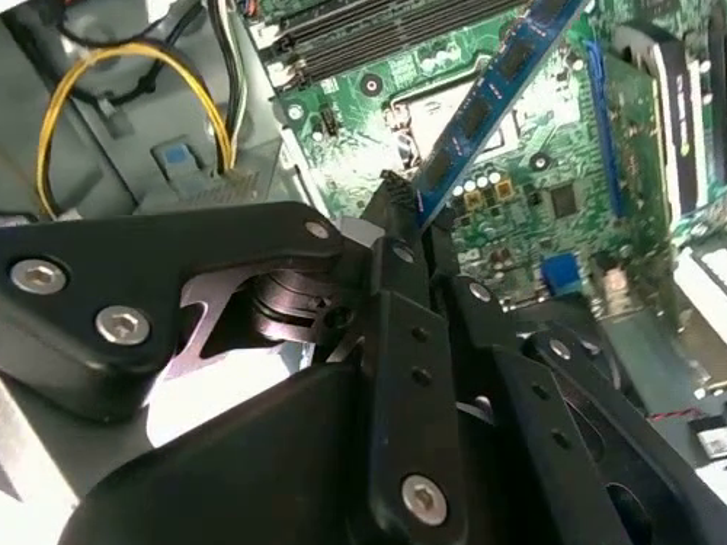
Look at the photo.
the surface at 592,387 to the surface at 244,493 straight line: 7.4 centimetres
depth to the surface at 531,364: 10.0 centimetres
measured depth of the surface at 576,481: 7.7 centimetres
the surface at 625,137 depth (from camera): 28.3 centimetres
the surface at 592,387 camera distance: 11.0 centimetres
the surface at 63,132 camera distance: 29.5 centimetres
the surface at 323,45 camera distance: 28.6 centimetres
